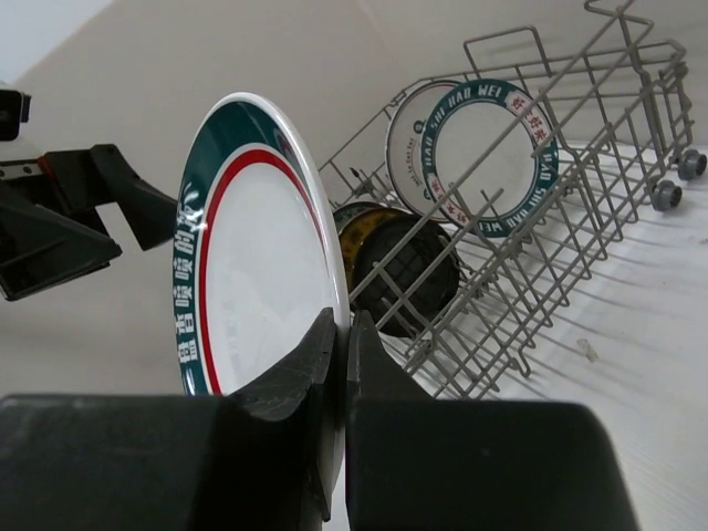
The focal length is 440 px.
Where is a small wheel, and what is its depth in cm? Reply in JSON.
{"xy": [667, 194], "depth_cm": 47.6}
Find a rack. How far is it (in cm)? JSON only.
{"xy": [615, 94], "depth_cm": 53.1}
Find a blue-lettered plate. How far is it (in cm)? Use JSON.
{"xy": [468, 121], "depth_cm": 54.6}
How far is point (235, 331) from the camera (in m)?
0.242
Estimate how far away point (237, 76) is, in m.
0.723
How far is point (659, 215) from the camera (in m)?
0.497
